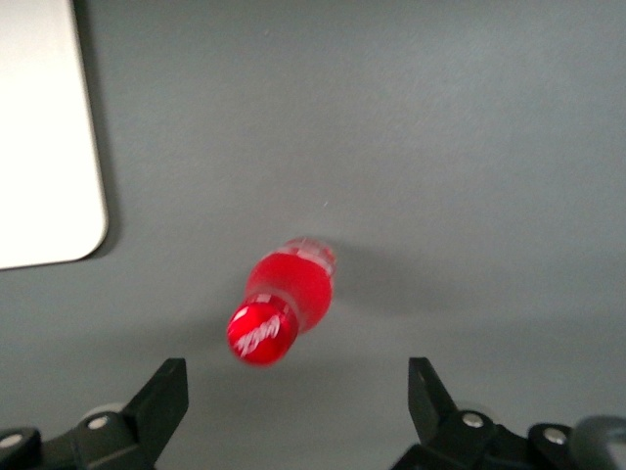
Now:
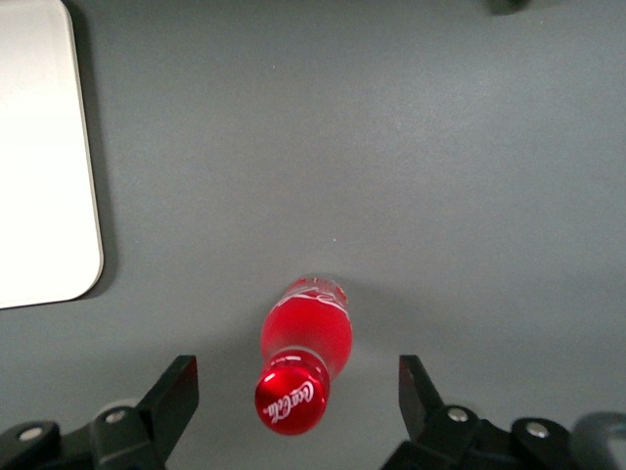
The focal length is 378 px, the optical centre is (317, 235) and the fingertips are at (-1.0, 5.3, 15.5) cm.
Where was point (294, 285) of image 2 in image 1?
[285, 246]
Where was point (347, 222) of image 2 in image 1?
[338, 187]
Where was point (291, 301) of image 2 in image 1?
[274, 255]
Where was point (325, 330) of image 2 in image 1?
[301, 281]
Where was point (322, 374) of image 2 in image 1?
[288, 315]
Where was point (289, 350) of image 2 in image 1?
[259, 294]
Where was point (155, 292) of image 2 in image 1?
[155, 254]
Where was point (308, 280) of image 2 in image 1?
[297, 241]
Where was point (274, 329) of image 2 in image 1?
[255, 277]
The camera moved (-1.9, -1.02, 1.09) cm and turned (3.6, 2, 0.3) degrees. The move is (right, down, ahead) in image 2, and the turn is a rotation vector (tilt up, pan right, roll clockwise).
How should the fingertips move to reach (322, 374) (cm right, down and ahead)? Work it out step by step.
In image 1: (288, 315)
Lens distortion: small
Without the rotation = (288, 315) rotated by (-3.6, -2, -0.3) degrees = (275, 341)
Disparity in x = 275 - 322 = -47 px
Pixels from centre = 275 - 317 = -42 px
Depth = (focal length * move right - pixels from centre * move ahead) / disparity = (378 * (-1.9) - (-42) * 1.09) / (-47) = (-718.2 - (-45.78)) / (-47) = -672.42 / (-47) = 14.3 cm
Right of the camera = (x - centre x) * depth / focal length = (322 - 317) * 14.3 / 378 = 0.2 cm
Down from the camera = (y - centre y) * depth / focal length = (374 - 235) * 14.3 / 378 = 5.3 cm
Offset = (right, down, depth) - fingertips = (0.2, 5.3, 14.3) - (-1.0, 5.3, 15.5) = (1.2, 0.0, -1.2) cm
Between the fingers? yes
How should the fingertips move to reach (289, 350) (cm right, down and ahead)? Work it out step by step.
In image 1: (259, 294)
Lens distortion: small
Without the rotation = (259, 294) rotated by (-3.6, -2, -0.3) degrees = (245, 319)
Disparity in x = 245 - 289 = -44 px
Pixels from centre = 245 - 317 = -72 px
Depth = (focal length * move right - pixels from centre * move ahead) / disparity = (378 * (-1.9) - (-72) * 1.09) / (-44) = (-718.2 - (-78.48)) / (-44) = -639.72 / (-44) = 14.5 cm
Right of the camera = (x - centre x) * depth / focal length = (289 - 317) * 14.5 / 378 = -1.1 cm
Down from the camera = (y - centre y) * depth / focal length = (350 - 235) * 14.5 / 378 = 4.4 cm
Offset = (right, down, depth) - fingertips = (-1.1, 4.4, 14.5) - (-1.0, 5.3, 15.5) = (-0.1, -0.9, -1.0) cm
Between the fingers? maybe
